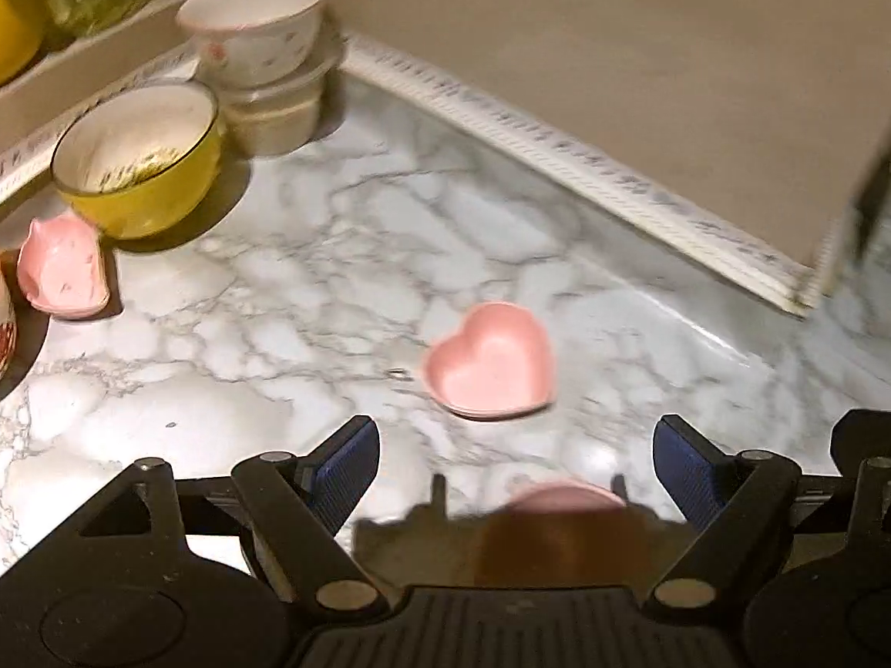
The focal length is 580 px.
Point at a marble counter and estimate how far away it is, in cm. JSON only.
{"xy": [277, 313], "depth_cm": 34.1}
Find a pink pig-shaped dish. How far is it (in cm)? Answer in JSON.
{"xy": [62, 263], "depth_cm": 31.9}
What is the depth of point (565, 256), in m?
0.402
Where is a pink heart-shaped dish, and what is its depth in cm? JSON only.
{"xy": [491, 360], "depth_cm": 34.0}
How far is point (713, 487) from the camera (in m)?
0.106
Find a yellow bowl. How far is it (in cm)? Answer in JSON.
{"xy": [139, 159], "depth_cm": 38.3}
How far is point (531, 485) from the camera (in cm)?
29.5
